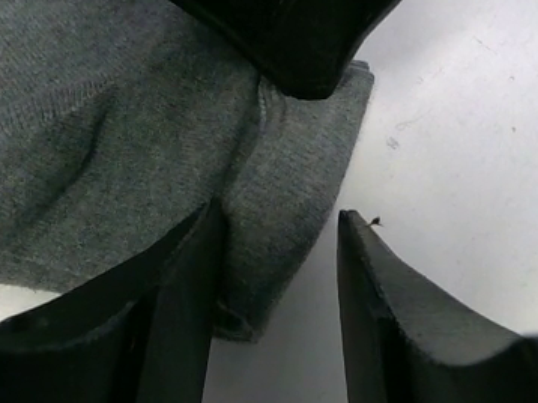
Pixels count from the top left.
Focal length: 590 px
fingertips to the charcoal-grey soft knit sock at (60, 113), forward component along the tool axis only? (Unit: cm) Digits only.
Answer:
2.0
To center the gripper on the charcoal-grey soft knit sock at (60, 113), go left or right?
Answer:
left
